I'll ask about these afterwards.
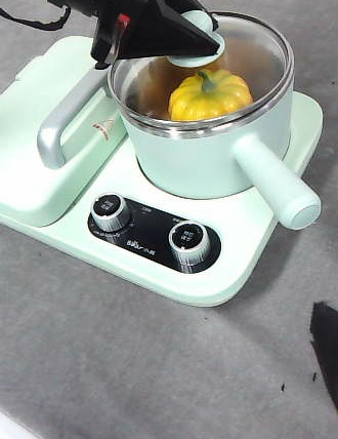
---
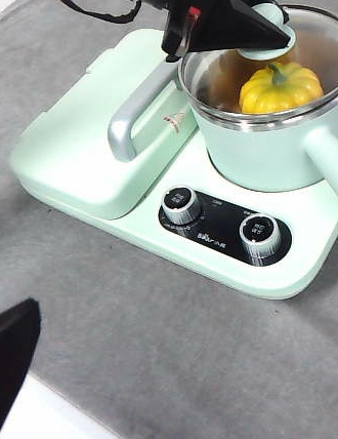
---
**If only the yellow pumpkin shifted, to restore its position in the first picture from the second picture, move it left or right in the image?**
left

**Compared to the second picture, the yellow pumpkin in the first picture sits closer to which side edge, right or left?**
left

